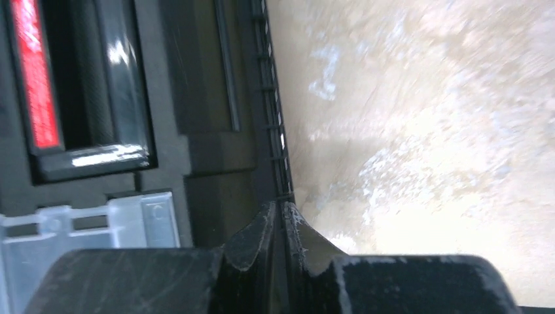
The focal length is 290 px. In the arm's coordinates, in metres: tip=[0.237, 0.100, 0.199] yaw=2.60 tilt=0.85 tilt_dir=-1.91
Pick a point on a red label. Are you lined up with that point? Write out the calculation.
Red label: at (35, 55)
Where the gripper would land if lowered straight down: (316, 185)
Error right in the picture ≈ -0.124 m
Error up in the picture ≈ 0.082 m
Picture right, in the arm's axes = (cos(yaw), sin(yaw)) = (cos(2.60), sin(2.60)) = (-0.857, 0.516)
Picture up, in the arm's axes = (-sin(yaw), cos(yaw)) = (-0.516, -0.857)
Move = error right × picture right + error up × picture up = -0.124 × (-0.857, 0.516) + 0.082 × (-0.516, -0.857) = (0.064, -0.134) m
Target = tip + move = (0.237, 0.100) + (0.064, -0.134) = (0.301, -0.034) m
Distance to move = √(0.064² + (-0.134)²) = 0.148 m
Lined up (within 0.02 m)? 0.148 ≥ 0.02, so no
